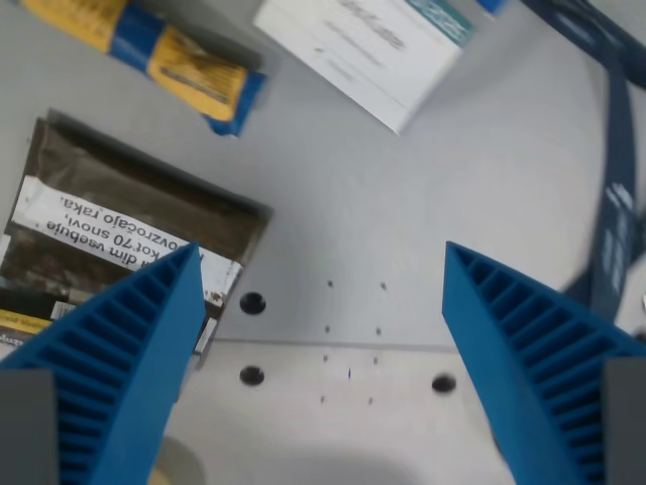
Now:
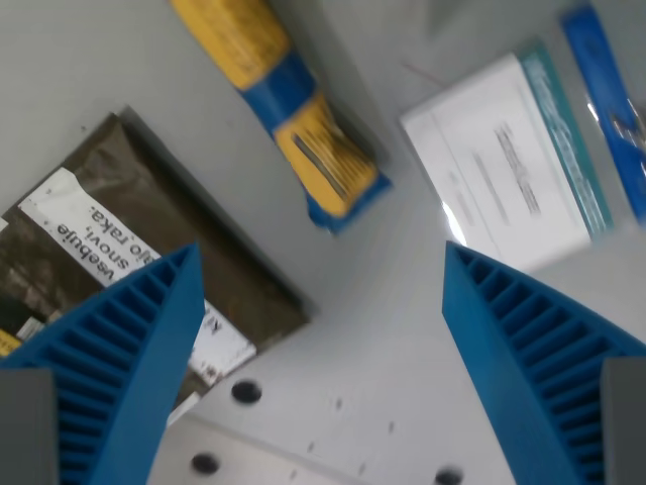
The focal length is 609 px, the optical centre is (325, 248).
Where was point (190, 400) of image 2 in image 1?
[209, 325]
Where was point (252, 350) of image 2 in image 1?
[238, 265]
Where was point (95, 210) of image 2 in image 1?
[64, 199]
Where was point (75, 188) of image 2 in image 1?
[42, 188]
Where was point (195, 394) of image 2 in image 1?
[211, 319]
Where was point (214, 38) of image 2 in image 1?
[67, 21]
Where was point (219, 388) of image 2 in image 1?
[229, 307]
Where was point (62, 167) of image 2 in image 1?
[25, 175]
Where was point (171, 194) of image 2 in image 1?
[110, 162]
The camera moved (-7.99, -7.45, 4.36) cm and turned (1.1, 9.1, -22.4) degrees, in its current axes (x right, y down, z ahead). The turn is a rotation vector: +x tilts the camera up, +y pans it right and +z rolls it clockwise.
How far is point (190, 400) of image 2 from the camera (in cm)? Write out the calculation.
Same point in image 1: (209, 325)
Lens distortion: small
With the camera's turn undone = (209, 325) rotated by (-1.1, -9.1, 22.4) degrees = (82, 269)
Shift in y = 269 - 400 = -131 px
Pixels from centre = 269 - 248 = 21 px
Depth = (focal length * move down - pixels from centre * move ahead) / shift = (609 * (-7.45) - 21 * 4.36) / (-131) = (-4537.05 - 91.56) / (-131) = -4628.61 / (-131) = 35.3 cm
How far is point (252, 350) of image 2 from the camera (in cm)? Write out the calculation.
Same point in image 1: (238, 265)
Lens distortion: small
With the camera's turn undone = (238, 265) rotated by (-1.1, -9.1, 22.4) degrees = (136, 222)
Shift in y = 222 - 350 = -128 px
Pixels from centre = 222 - 248 = -26 px
Depth = (focal length * move down - pixels from centre * move ahead) / shift = (609 * (-7.45) - (-26) * 4.36) / (-128) = (-4537.05 - (-113.36)) / (-128) = -4423.69 / (-128) = 34.6 cm
